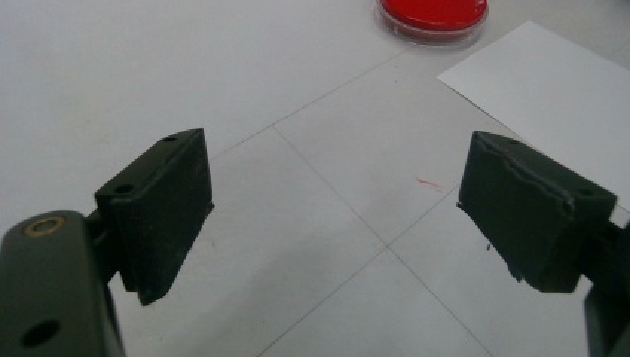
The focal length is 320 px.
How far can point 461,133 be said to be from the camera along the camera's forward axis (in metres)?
0.182

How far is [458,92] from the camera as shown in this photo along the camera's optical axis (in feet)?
0.657

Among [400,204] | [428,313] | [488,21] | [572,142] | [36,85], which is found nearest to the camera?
[428,313]

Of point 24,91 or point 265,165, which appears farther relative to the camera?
point 24,91

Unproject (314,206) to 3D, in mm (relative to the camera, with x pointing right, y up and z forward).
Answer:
(0, -13, 156)

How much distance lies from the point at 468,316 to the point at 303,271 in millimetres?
70

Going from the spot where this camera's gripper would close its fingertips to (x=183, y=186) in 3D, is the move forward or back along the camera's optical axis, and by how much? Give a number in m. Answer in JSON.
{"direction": "back", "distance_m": 0.023}

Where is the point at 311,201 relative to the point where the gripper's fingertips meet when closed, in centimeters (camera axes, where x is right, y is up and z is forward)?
(-0.7, -1.6, 5.0)

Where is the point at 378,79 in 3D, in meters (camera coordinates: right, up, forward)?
(0.040, 0.063, 0.206)

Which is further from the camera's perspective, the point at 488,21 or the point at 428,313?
the point at 488,21

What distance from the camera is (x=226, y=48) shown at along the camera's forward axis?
0.731ft

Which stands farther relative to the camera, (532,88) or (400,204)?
(532,88)

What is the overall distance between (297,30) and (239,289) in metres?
0.185

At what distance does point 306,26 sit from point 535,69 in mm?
160

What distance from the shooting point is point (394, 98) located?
0.197 m

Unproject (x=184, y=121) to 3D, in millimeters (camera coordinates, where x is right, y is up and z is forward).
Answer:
(-75, 33, 186)

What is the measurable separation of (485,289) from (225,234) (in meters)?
0.116

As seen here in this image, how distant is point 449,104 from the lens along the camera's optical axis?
0.638 feet

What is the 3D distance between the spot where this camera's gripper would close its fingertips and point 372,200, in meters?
0.058

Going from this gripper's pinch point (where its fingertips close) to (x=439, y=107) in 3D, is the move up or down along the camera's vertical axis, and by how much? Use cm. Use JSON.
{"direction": "up", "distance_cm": 3.8}

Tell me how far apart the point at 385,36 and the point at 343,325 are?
0.640 ft

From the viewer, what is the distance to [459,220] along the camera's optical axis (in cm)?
15.3

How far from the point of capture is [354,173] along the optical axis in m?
0.167

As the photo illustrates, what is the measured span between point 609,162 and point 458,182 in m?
0.086

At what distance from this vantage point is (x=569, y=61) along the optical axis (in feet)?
0.713

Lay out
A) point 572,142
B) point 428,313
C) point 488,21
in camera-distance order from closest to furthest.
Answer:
point 428,313
point 572,142
point 488,21

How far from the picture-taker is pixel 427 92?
0.200m
